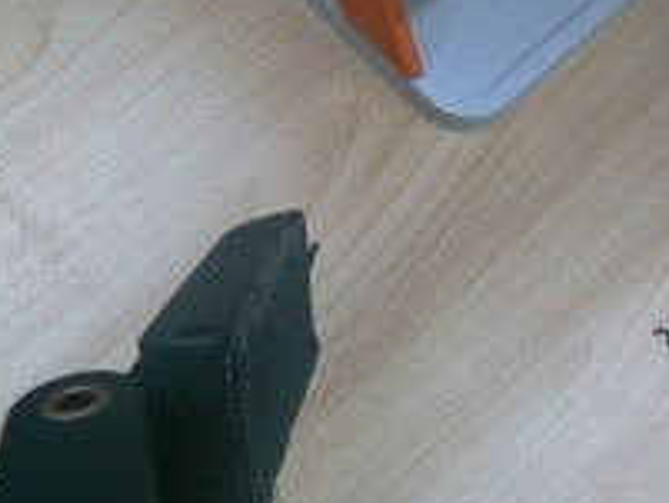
The grey rack at <527, 18> appears at a camera distance of 11.7 inches.
Pixel <454, 488> appears at a camera distance of 9.6 inches.
Pixel <647, 118> appears at a camera distance of 11.5 inches.
Pixel <487, 464> appears at a camera distance of 9.7 inches.
Pixel <121, 64> appears at a camera distance of 11.3 inches.
